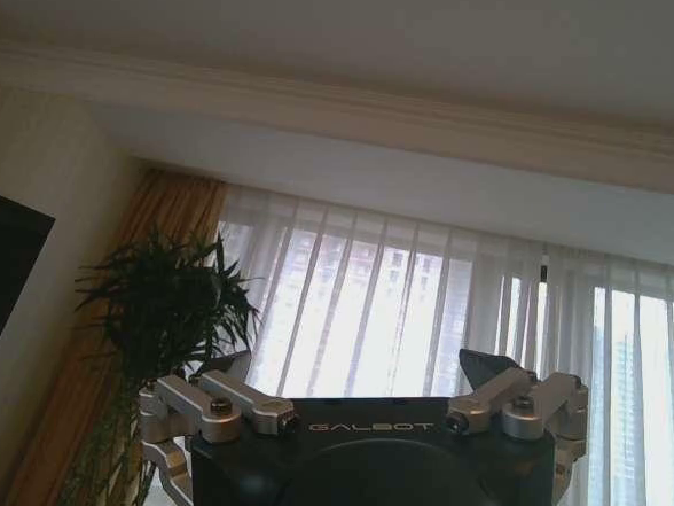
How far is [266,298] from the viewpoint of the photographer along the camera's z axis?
264.6 cm

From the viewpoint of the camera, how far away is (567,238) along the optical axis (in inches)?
94.35

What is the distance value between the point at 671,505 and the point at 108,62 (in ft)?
11.253

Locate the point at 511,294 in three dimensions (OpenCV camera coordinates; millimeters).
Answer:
(1003, 236, 2595)

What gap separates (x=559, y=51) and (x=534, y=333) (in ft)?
5.004

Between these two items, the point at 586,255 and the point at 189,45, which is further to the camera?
the point at 586,255

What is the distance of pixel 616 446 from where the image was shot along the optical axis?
7.527 ft

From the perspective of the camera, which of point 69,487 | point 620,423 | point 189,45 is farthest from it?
point 620,423

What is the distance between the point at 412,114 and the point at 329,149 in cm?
39.5

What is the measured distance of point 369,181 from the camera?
89.64 inches

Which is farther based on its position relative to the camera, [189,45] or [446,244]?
[446,244]

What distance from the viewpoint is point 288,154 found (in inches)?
86.45

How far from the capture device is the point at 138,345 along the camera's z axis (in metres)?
1.768

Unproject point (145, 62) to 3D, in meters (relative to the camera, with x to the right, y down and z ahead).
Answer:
(-0.897, -0.891, 2.096)

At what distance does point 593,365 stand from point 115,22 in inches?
113.79

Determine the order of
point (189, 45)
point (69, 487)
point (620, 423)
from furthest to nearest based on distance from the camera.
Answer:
point (620, 423), point (189, 45), point (69, 487)

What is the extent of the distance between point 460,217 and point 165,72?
163.7 cm

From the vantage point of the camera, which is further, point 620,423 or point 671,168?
point 620,423

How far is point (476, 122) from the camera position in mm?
1910

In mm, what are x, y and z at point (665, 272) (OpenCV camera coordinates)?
(1902, 113, 2611)

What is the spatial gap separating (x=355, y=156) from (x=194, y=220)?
3.737 feet

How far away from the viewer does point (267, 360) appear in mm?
2505

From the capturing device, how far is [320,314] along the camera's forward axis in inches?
101.68
